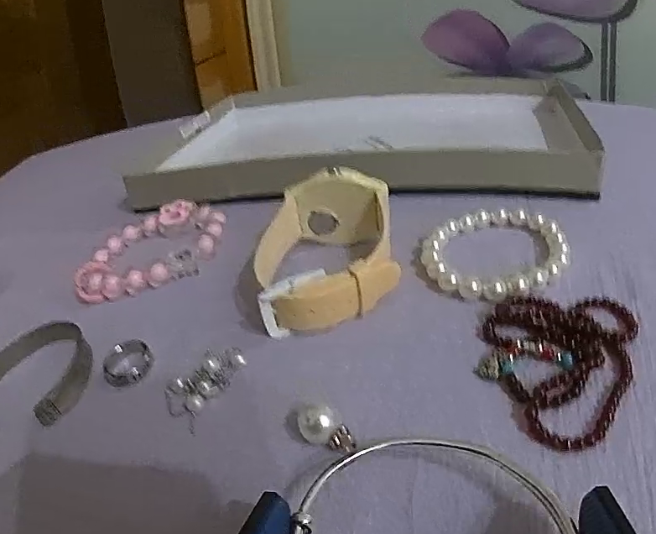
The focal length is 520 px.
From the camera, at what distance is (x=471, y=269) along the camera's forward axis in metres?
0.216

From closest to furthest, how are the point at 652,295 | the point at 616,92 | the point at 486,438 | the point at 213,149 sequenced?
the point at 486,438 < the point at 652,295 < the point at 213,149 < the point at 616,92

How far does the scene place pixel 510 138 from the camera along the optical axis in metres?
0.352

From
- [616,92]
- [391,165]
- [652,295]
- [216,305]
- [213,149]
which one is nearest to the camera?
[652,295]

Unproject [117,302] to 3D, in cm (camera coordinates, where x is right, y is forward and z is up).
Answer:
(-10.6, 24.5, -1.4)

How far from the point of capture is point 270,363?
0.186 meters

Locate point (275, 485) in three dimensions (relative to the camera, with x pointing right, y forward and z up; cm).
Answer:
(-1.7, 14.1, -6.2)

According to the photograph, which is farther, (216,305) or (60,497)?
(216,305)

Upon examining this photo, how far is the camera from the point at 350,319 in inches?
7.87

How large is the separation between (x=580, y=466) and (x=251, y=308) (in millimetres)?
144

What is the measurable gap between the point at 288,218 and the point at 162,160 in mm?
184

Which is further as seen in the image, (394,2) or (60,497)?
(394,2)

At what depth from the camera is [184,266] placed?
249mm

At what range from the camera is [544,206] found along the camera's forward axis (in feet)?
0.843

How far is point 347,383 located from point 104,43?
6.592ft

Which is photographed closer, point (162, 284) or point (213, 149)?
point (162, 284)

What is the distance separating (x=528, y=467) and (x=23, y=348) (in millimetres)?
231

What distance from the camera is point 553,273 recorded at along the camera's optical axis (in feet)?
0.648

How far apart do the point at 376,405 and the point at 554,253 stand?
0.358 feet

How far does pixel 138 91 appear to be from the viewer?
2116 millimetres

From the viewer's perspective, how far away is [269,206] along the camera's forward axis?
0.301 meters

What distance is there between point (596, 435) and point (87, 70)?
196.6 centimetres

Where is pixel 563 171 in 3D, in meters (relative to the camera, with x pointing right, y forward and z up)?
(0.122, 0.253, 0.055)
